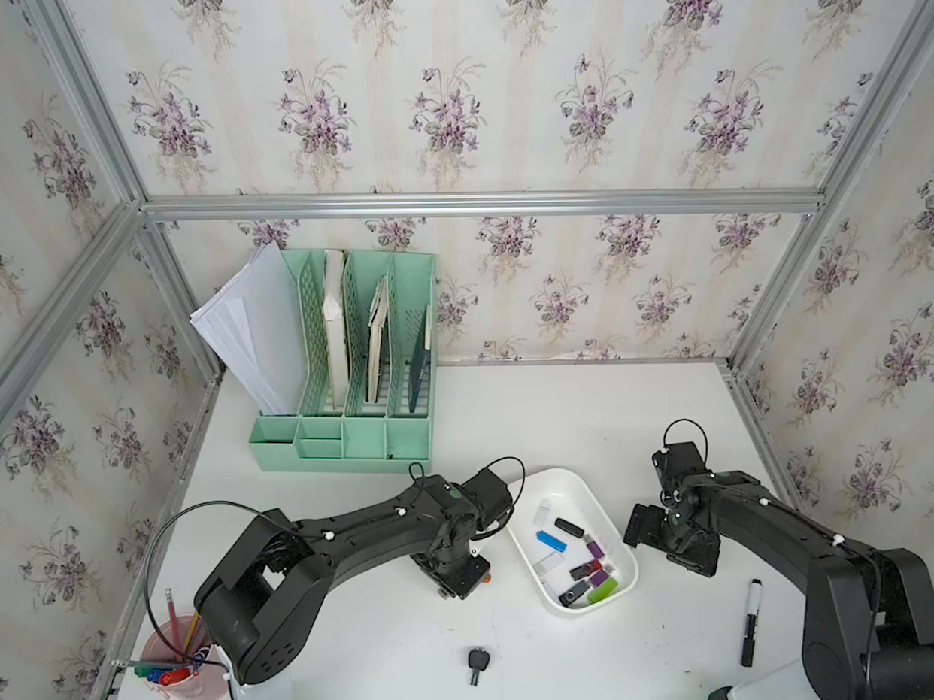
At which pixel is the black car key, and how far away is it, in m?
(477, 659), 0.795 m
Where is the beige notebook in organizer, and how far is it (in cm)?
(377, 352), 104.3 cm
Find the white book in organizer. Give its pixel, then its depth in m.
(333, 308), 0.941 m
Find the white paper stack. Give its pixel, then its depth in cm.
(253, 322), 96.5 cm
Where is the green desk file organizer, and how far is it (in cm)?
(369, 316), 100.8 cm
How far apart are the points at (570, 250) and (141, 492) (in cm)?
92.4
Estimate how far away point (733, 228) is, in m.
1.042
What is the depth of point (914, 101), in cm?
81.4
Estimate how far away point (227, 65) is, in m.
0.820
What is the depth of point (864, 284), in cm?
92.9
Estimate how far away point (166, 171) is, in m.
0.930
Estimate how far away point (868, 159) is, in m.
0.896
